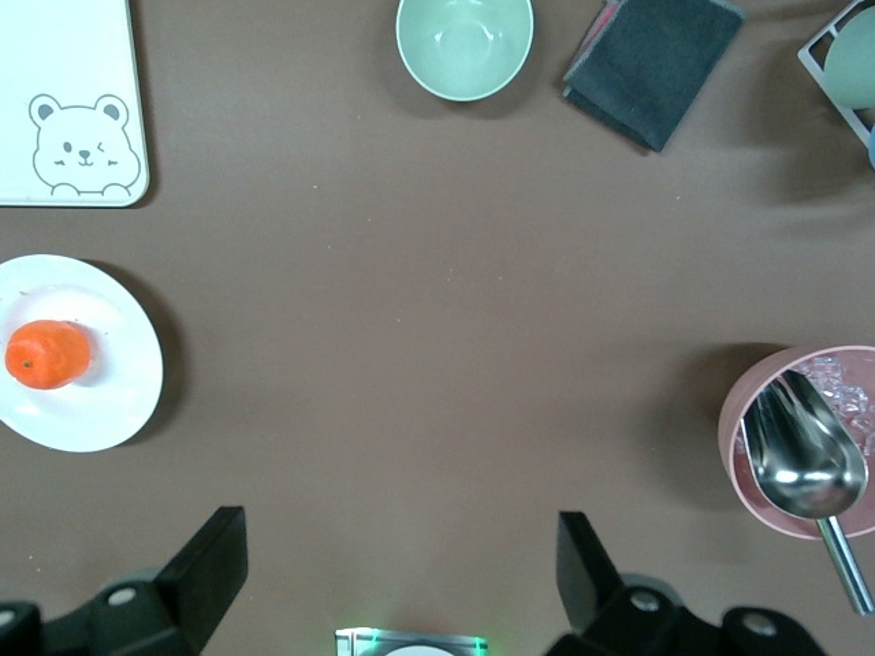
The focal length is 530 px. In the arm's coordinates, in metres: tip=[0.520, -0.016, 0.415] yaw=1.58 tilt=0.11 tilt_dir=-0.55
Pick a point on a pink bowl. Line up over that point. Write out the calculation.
Pink bowl: at (743, 399)
Where the gripper would land: (450, 304)
Error right in the picture ~ 0.274 m
Error up in the picture ~ -0.077 m
Picture right, in the arm's axes = (cos(yaw), sin(yaw)) = (cos(1.58), sin(1.58)) = (-0.009, 1.000)
Picture up, in the arm's axes = (-sin(yaw), cos(yaw)) = (-1.000, -0.009)
Move = error right * picture right + error up * picture up = 0.274 * (-0.009, 1.000) + (-0.077) * (-1.000, -0.009) = (0.075, 0.275) m
Target = tip + move = (0.520, -0.016) + (0.075, 0.275) = (0.595, 0.259) m
Distance to move = sqrt(0.075**2 + 0.275**2) = 0.285 m
Lined up before the move (within 0.02 m)? 0.285 >= 0.02, so no
